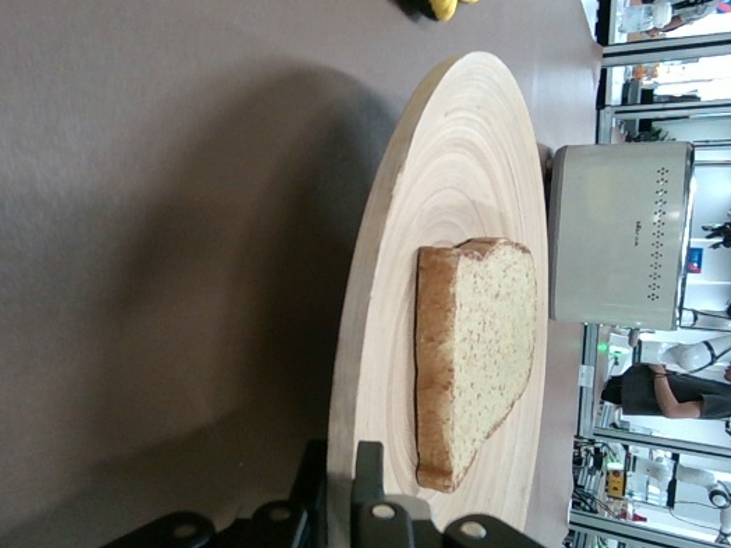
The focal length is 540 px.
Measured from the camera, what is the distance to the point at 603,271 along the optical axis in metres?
0.701

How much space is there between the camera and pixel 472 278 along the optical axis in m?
0.252

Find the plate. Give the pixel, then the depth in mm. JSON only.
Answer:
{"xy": [458, 158], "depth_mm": 259}

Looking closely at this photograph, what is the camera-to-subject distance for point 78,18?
5.29 inches

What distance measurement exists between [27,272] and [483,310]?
7.80 inches

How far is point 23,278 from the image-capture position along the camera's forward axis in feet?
0.410

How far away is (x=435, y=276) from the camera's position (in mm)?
240

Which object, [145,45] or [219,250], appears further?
[219,250]

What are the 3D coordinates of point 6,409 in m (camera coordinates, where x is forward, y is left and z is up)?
(0.123, 0.082, -0.031)

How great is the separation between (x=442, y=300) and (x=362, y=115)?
99 millimetres

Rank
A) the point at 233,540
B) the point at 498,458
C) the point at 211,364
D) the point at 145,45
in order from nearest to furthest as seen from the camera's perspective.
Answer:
the point at 233,540, the point at 145,45, the point at 211,364, the point at 498,458

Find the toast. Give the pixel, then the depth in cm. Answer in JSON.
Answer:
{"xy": [477, 354], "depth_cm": 26.7}

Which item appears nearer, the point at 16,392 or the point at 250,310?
the point at 16,392

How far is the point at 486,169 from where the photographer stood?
28.8 cm

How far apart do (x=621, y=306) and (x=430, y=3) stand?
533 mm

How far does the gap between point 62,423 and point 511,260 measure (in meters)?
0.229

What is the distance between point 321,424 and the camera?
0.801 ft

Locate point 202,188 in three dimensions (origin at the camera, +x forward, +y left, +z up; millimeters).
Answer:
(174, 52, 27)

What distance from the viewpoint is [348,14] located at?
24.8 cm
